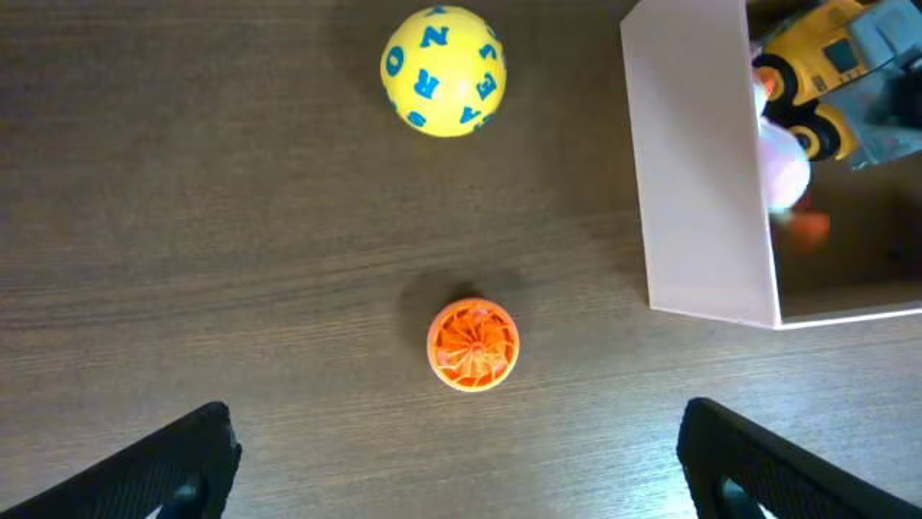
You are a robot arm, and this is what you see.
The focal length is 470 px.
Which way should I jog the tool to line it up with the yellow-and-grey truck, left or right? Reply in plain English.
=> It's right for the yellow-and-grey truck.
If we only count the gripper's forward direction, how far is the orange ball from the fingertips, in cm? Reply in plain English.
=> About 14.1 centimetres along the axis.
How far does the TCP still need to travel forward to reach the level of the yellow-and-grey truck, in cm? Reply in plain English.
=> 21.3 centimetres in the pointing direction.
